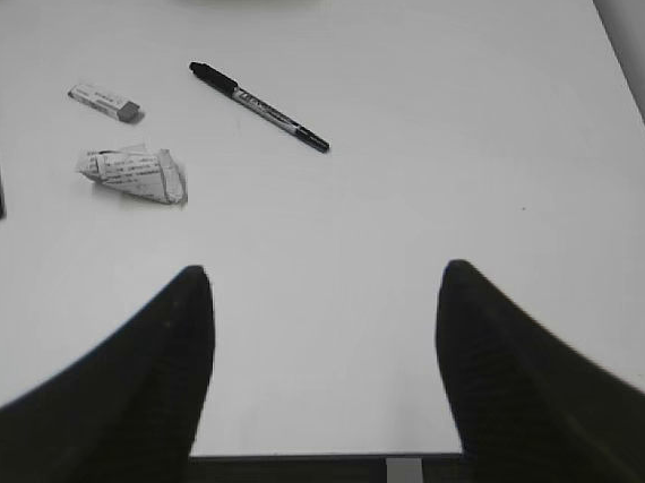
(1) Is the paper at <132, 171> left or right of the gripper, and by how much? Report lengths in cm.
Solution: Left by 12.8 centimeters
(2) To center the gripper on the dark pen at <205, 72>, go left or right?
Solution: Left
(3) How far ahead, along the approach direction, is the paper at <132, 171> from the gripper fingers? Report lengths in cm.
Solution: 25.0 centimeters
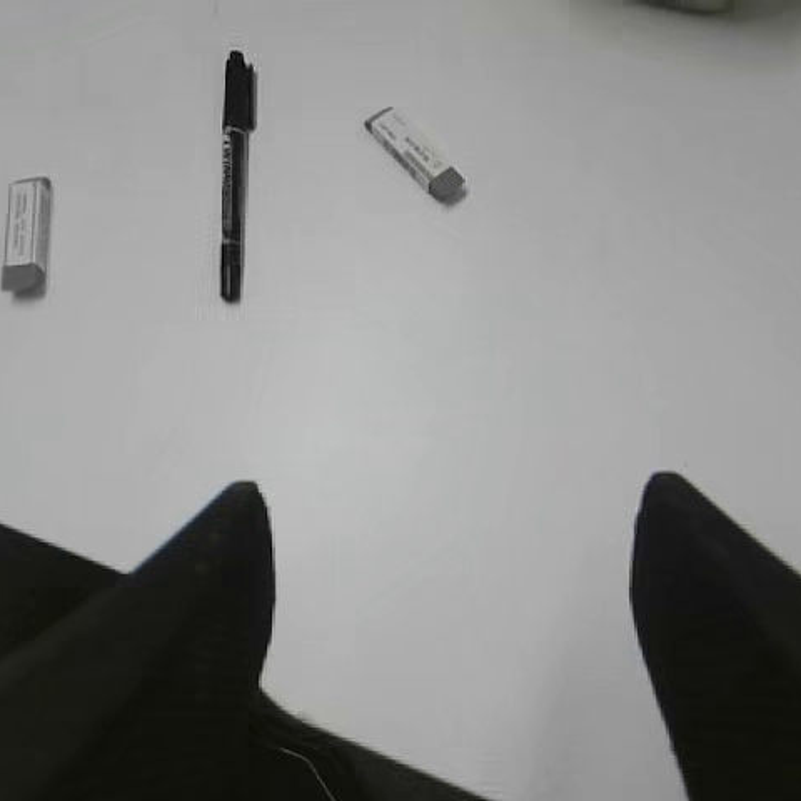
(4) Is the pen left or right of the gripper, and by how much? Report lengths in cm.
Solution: Left by 10.3 centimeters
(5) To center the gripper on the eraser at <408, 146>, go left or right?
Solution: Left
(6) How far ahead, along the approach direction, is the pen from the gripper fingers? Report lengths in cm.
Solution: 32.6 centimeters
